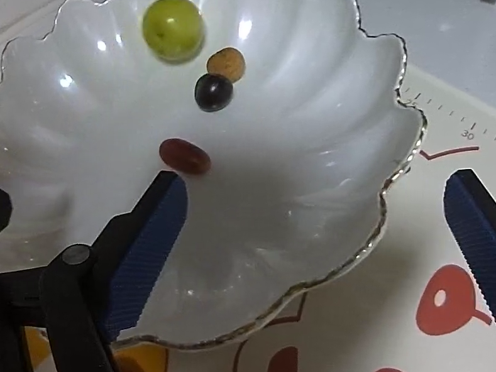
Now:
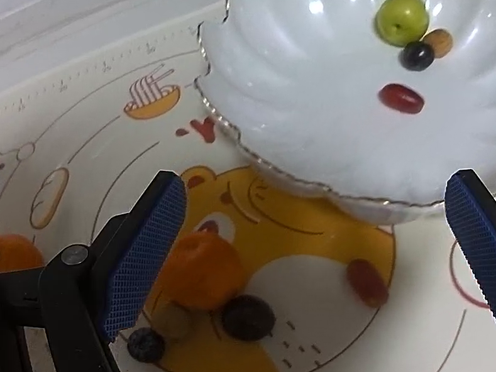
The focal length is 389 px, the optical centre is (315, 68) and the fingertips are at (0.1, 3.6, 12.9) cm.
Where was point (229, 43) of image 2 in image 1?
[3, 112]
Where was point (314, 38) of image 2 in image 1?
[106, 83]
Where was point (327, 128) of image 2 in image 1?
[104, 202]
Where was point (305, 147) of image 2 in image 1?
[75, 228]
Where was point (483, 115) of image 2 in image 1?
[299, 167]
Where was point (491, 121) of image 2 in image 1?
[308, 175]
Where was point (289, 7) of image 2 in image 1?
[78, 51]
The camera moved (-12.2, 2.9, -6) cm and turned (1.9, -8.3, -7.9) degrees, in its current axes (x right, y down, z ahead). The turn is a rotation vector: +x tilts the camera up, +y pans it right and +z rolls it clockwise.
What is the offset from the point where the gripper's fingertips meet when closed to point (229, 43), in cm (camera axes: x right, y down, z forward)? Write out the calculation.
Match in image 1: (3, 112)
Lens distortion: too large to triangulate
Depth by eye ≈ 29.1 cm
Right of the camera = (x − centre x) × depth ÷ focal length = (229 − 315) × 29.1 ÷ 389 = -6.4 cm
Down from the camera = (y − centre y) × depth ÷ focal length = (43 − 68) × 29.1 ÷ 389 = -1.9 cm
From the fingertips = (right, down, depth) − fingertips = (-6.4, -1.9, 29.1) − (0.1, 3.6, 12.9) = (-6.5, -5.5, 16.2) cm
Would closing now pinch that exact spot? no
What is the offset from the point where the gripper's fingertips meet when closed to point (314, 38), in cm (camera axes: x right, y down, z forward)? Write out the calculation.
Match in image 1: (106, 83)
Lens distortion: too large to triangulate
Depth by eye ≈ 35.9 cm
Right of the camera = (x − centre x) × depth ÷ focal length = (314 − 315) × 35.9 ÷ 389 = -0.1 cm
Down from the camera = (y − centre y) × depth ÷ focal length = (38 − 68) × 35.9 ÷ 389 = -2.8 cm
From the fingertips = (right, down, depth) − fingertips = (-0.1, -2.8, 35.9) − (0.1, 3.6, 12.9) = (-0.2, -6.4, 23.0) cm
Would closing now pinch that exact spot? no
